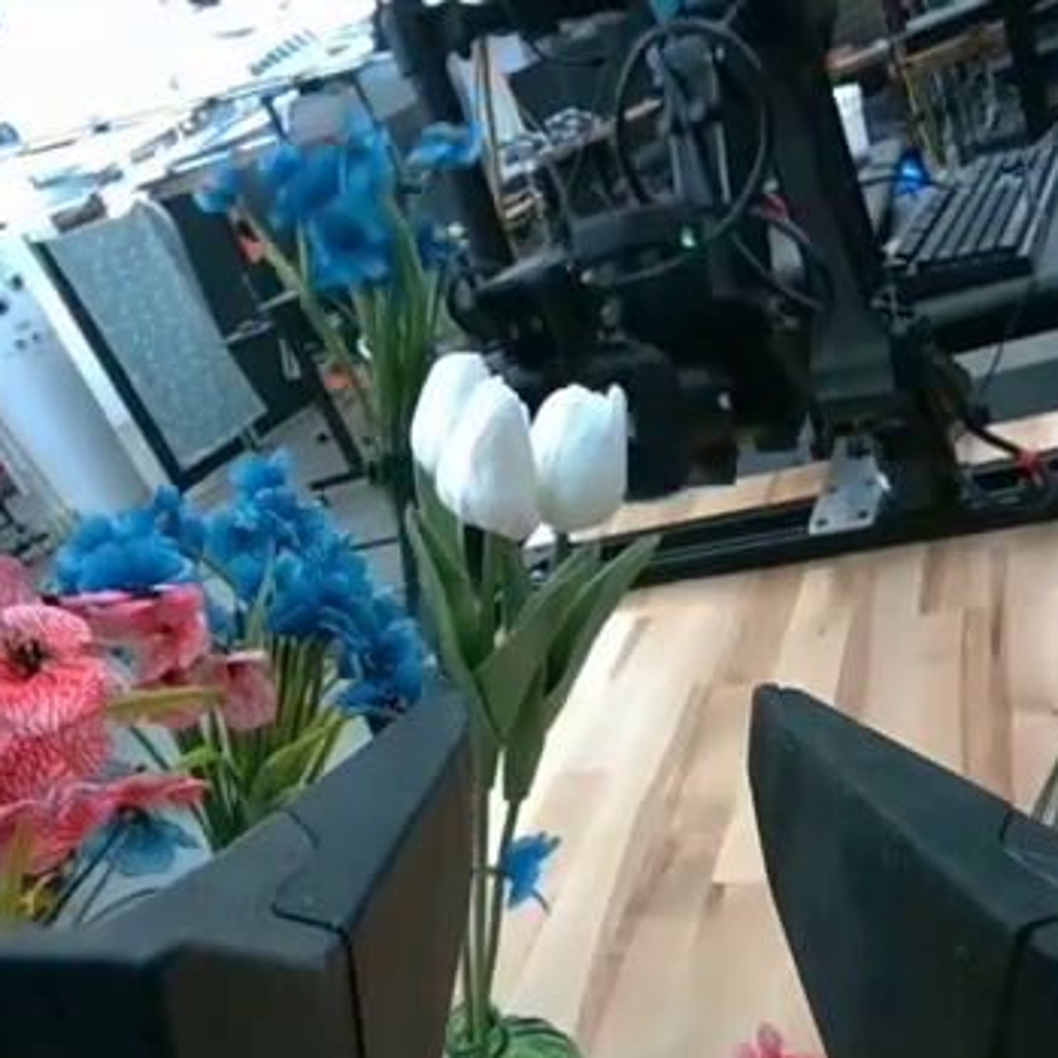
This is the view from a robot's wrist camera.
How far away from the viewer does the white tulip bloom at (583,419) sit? 29.5 centimetres
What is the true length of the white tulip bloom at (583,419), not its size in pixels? 4.3 centimetres
